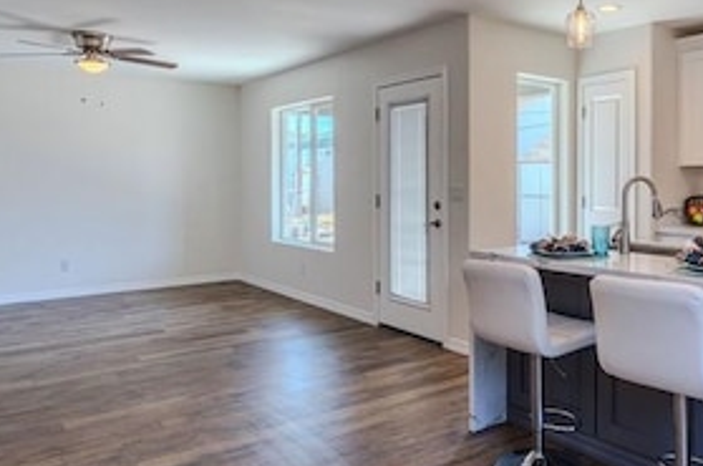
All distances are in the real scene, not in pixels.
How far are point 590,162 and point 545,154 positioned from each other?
395mm

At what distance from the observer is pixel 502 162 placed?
4.77 meters

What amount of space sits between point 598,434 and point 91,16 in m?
4.55

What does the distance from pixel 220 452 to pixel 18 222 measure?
5.23 metres

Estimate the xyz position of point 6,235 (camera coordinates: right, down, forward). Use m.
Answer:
(-3.44, -0.03, 7.72)

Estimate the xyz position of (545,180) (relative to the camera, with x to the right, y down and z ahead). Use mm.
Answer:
(1689, -461, 5323)

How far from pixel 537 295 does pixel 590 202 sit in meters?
2.92

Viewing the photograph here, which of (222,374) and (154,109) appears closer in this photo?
(222,374)

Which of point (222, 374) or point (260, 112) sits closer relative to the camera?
point (222, 374)

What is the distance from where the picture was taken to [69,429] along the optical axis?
397 cm

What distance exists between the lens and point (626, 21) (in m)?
4.57

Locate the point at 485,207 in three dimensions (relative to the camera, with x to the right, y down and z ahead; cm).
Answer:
(103, -20, 473)

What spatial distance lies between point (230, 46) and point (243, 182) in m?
2.78

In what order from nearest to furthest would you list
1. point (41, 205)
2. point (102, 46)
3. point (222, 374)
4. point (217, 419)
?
1. point (217, 419)
2. point (222, 374)
3. point (102, 46)
4. point (41, 205)

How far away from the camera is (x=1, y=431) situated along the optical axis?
4006 mm

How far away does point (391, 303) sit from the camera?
18.8ft

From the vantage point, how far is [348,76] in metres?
6.10

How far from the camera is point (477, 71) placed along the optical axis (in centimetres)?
462

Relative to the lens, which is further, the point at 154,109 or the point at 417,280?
the point at 154,109

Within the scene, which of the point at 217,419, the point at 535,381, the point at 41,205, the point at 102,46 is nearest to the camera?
the point at 535,381

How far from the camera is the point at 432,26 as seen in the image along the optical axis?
495cm

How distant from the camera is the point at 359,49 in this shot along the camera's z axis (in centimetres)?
590

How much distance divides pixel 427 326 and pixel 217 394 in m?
1.71
